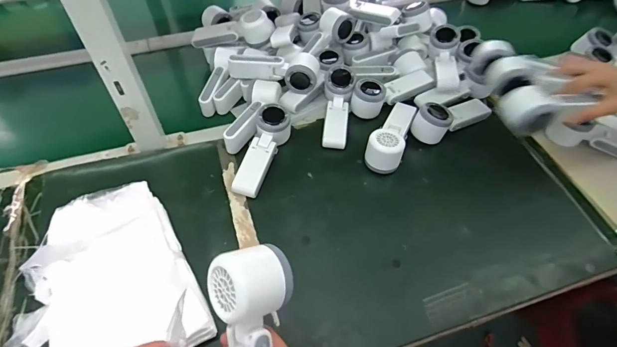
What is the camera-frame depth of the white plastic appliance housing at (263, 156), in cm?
59.6
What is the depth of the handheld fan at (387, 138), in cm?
63.1
